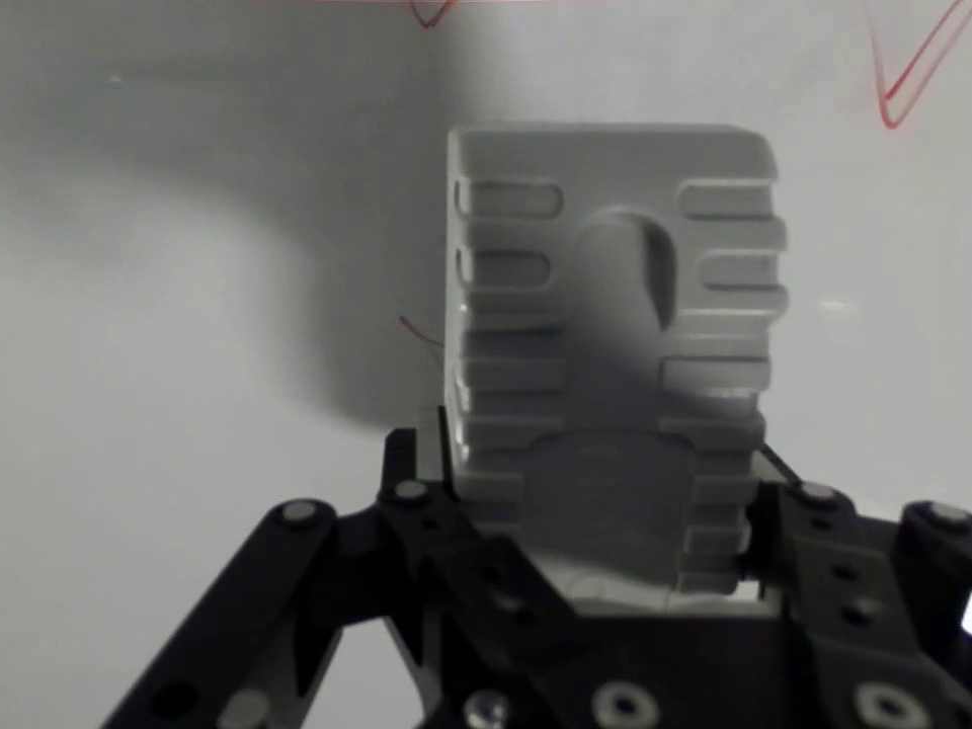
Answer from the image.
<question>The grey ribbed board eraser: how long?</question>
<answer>82 millimetres.</answer>
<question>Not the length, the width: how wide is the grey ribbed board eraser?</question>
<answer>57 millimetres.</answer>
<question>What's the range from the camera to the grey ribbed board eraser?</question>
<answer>118 millimetres.</answer>
